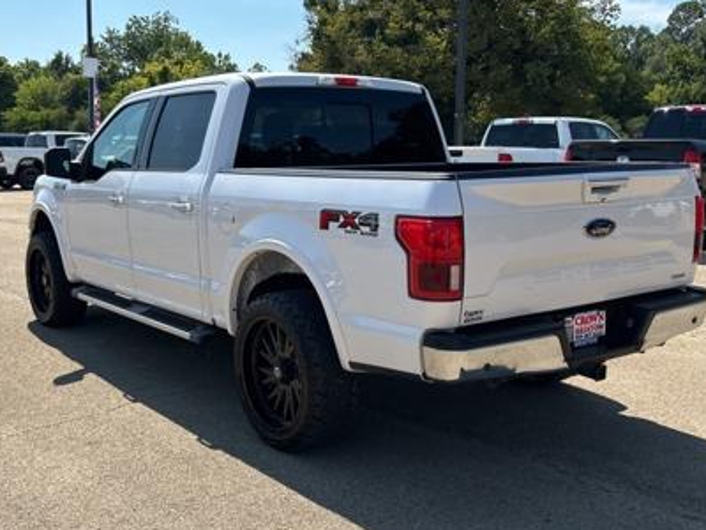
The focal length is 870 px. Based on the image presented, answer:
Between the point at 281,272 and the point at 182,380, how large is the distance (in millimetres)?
1783

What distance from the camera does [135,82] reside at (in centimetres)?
5564

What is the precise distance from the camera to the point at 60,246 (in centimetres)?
714

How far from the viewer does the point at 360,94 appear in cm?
565

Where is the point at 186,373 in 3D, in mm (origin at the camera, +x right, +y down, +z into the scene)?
(-1172, 762, 6105)

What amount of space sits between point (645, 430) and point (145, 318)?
125 inches

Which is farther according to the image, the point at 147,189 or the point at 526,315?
the point at 147,189

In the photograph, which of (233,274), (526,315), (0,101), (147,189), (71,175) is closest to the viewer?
(526,315)

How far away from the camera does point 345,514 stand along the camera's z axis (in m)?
3.83

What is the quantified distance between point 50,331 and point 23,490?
3.57 metres

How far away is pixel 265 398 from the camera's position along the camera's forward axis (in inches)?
184

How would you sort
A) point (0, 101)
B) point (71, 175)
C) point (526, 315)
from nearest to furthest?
point (526, 315) < point (71, 175) < point (0, 101)

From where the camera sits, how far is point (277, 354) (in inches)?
177

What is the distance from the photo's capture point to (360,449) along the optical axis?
4617 millimetres

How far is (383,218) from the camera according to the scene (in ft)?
12.3

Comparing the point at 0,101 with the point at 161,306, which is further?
the point at 0,101

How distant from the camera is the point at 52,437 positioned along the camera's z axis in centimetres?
485

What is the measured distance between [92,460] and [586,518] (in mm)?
2474

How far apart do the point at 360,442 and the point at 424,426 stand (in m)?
0.43

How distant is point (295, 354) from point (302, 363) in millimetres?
88

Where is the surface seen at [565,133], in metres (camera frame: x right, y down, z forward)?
(3.55, -2.20, 14.51)

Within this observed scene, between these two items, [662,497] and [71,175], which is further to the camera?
[71,175]

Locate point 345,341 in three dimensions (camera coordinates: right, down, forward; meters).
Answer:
(-0.04, 0.36, 4.05)
